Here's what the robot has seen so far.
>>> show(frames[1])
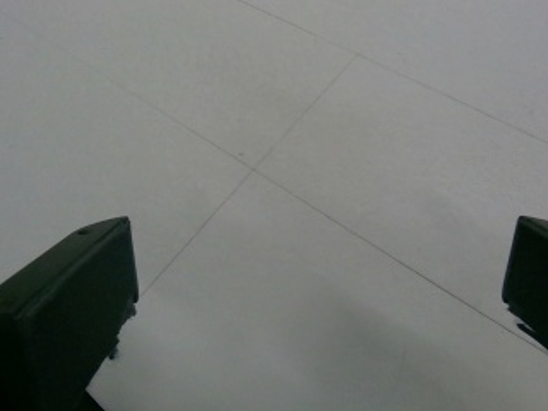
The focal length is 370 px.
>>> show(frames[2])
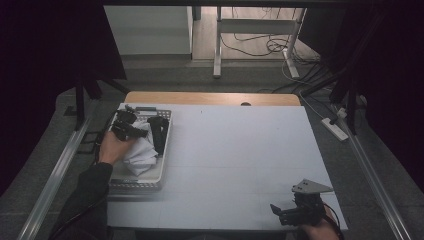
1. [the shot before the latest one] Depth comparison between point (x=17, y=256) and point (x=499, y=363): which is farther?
point (x=17, y=256)
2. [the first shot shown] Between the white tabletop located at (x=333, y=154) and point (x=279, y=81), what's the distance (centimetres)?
5.5 cm
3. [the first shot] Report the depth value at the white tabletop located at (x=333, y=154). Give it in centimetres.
17.8 cm
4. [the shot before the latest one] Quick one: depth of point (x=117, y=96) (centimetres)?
20.2 cm
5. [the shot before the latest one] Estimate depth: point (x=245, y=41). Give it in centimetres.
21.5 cm
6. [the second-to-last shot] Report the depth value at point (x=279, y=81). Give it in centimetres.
20.1 cm
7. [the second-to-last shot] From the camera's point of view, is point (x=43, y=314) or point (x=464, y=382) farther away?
point (x=464, y=382)
